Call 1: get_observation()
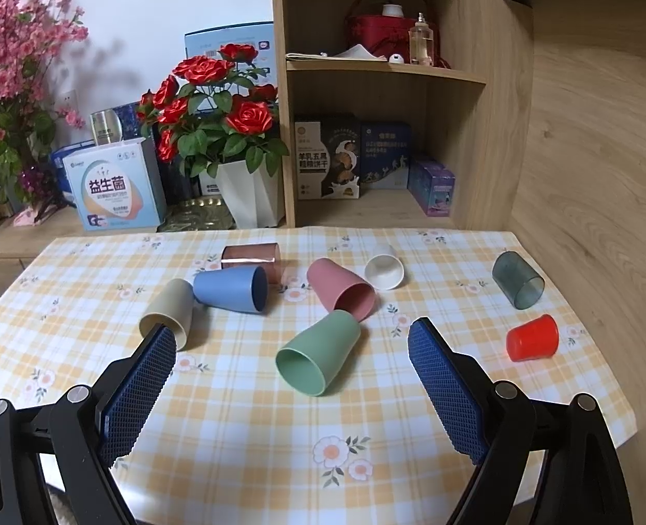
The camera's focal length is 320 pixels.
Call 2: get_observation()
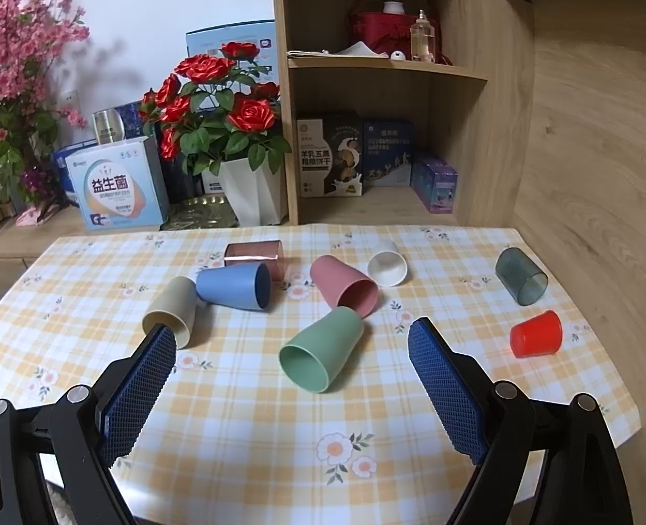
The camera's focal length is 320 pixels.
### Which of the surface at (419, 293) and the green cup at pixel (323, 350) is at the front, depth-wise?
Should be the green cup at pixel (323, 350).

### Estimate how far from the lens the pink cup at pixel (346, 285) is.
Roughly 436 mm from the viewpoint.

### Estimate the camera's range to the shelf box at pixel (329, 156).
Close to 826 mm.

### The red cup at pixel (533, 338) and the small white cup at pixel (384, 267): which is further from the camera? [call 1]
The farther one is the small white cup.

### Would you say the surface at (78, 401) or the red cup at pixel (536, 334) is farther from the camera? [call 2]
Farther: the red cup at pixel (536, 334)

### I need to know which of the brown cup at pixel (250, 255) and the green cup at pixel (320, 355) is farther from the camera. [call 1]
It's the brown cup.

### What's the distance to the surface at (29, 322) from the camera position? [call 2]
The depth is 417 mm.

